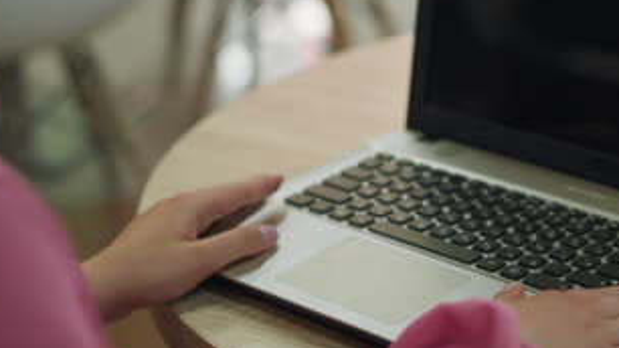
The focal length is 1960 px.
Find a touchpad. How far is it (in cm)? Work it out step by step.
Pixel: (375, 280)
Opposite edges: (282, 274), (466, 282)
Span in the image = √((466 - 282)² + (282 - 274)²) = 184 px
True span ≈ 12.1 cm
Depth = focal length · true span / span in the image = 1960 · 12.1 / 184 = 128.9 cm
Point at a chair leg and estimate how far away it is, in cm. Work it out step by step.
Pixel: (104, 120)
Opposite edges: (71, 45), (132, 191)
Span in the image = √((132 - 71)² + (191 - 45)²) = 158 px
True span ≈ 23.5 cm
Depth = focal length · true span / span in the image = 1960 · 23.5 / 158 = 291.5 cm
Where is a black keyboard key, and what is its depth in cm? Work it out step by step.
Pixel: (425, 243)
Opposite edges: (373, 225), (478, 259)
Span in the image = √((478 - 373)² + (259 - 225)²) = 110 px
True span ≈ 7.5 cm
Depth = focal length · true span / span in the image = 1960 · 7.5 / 110 = 133.6 cm
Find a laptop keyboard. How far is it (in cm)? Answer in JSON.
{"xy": [528, 235], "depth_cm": 134.9}
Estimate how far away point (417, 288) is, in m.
1.281
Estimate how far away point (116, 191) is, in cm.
292.6
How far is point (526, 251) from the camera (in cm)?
132.7
